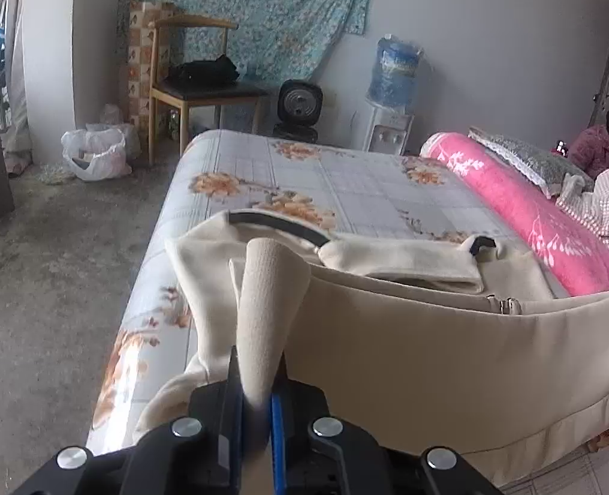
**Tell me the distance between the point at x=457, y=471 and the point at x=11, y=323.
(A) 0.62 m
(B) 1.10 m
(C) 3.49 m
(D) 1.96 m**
(B)

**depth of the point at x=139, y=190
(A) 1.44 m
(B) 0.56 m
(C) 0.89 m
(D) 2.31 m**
(A)

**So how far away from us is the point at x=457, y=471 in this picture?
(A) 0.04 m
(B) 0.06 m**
(B)

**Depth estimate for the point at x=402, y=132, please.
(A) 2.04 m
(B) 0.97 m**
(A)

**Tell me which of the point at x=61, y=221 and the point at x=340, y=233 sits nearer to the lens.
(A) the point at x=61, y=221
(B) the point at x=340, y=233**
(B)

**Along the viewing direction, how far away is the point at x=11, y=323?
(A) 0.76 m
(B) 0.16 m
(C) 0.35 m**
(A)

